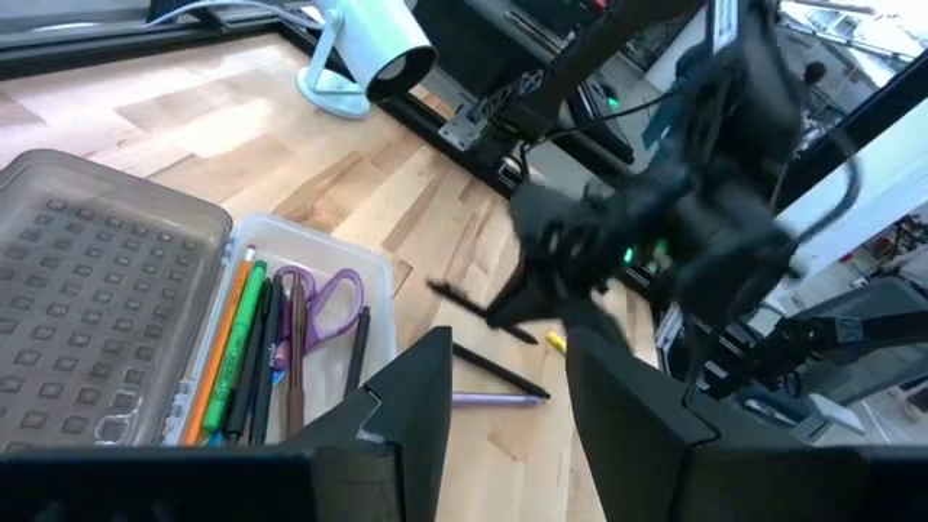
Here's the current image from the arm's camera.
Should someone who says the orange pencil at <213, 361> appears left of the gripper in the wrist camera view be corrected?
no
Would the orange pencil at <213, 361> survive a crop that discards everything to the right of the gripper?
yes
